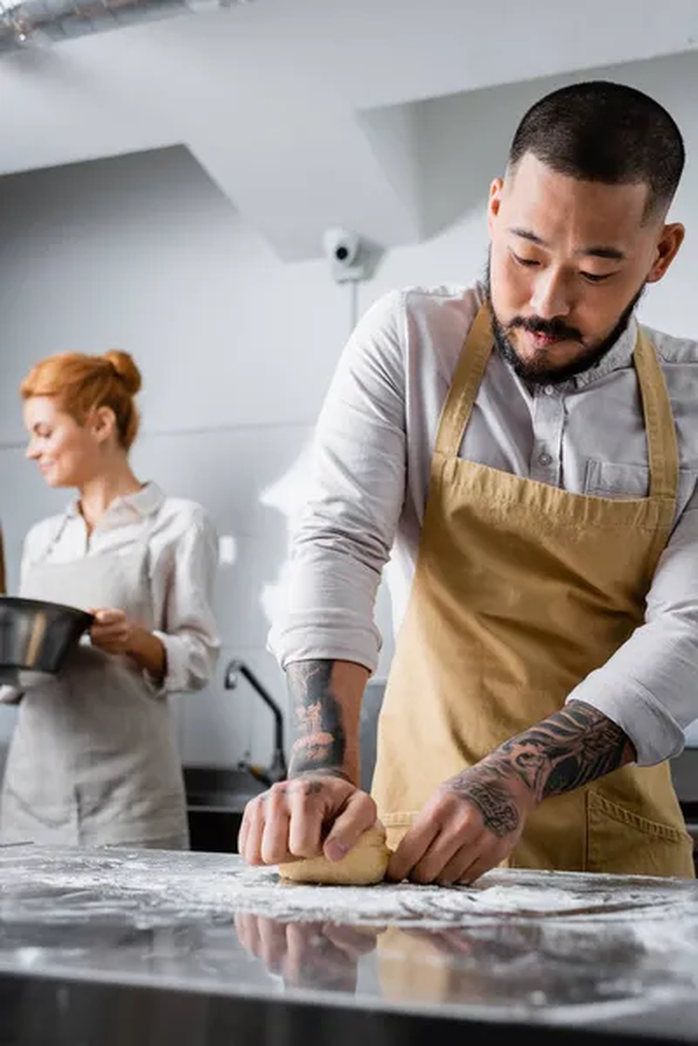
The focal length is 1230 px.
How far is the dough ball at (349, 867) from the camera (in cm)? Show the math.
Edges: (279, 877), (385, 833)
Physical size ≈ 9.4 cm
Size in pixels = √((385 − 279)² + (877 − 833)²) = 115 px
Depth = focal length × physical size / size in pixels = 1230 × 9.4 / 115 = 100.5 cm
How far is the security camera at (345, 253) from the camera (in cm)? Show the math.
Edges: (342, 229), (342, 284)
Physical size ≈ 14.2 cm
Size in pixels = 284 − 229 = 55 px
Depth = focal length × physical size / size in pixels = 1230 × 14.2 / 55 = 317.6 cm
